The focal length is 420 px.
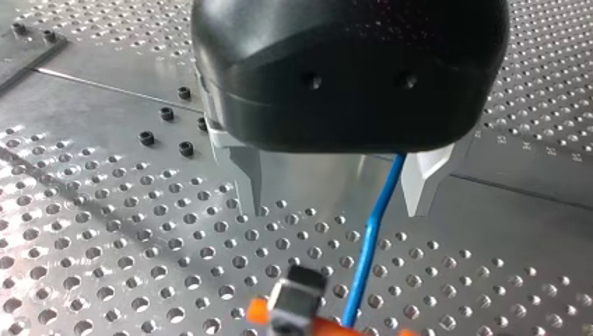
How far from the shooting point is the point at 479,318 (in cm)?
23.6

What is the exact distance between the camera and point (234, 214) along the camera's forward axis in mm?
270

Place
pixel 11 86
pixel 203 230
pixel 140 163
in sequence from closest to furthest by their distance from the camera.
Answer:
1. pixel 203 230
2. pixel 140 163
3. pixel 11 86

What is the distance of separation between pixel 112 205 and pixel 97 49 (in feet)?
0.614

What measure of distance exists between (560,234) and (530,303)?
65mm

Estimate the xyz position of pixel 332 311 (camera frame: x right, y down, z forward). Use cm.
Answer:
(1.7, 7.3, 23.1)

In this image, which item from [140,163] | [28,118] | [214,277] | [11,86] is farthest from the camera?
[11,86]

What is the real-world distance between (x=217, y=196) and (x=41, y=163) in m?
0.121

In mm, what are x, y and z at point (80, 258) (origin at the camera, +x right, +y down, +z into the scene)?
(-123, 45, 239)

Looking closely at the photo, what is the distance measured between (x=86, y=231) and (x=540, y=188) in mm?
309

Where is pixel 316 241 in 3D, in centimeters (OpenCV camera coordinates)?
(1.0, 3.9, 26.2)

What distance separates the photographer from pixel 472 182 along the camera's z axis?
0.311 m

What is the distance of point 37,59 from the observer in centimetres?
35.8

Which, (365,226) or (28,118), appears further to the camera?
(28,118)

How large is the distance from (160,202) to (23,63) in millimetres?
194

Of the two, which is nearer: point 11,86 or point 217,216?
point 217,216

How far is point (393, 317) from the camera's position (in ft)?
0.762

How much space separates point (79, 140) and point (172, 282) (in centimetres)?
13.8

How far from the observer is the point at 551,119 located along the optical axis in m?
0.373

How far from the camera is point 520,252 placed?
271 mm

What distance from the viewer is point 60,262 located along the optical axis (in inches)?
9.30

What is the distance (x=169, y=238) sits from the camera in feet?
0.832

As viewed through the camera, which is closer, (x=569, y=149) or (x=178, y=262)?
(x=178, y=262)
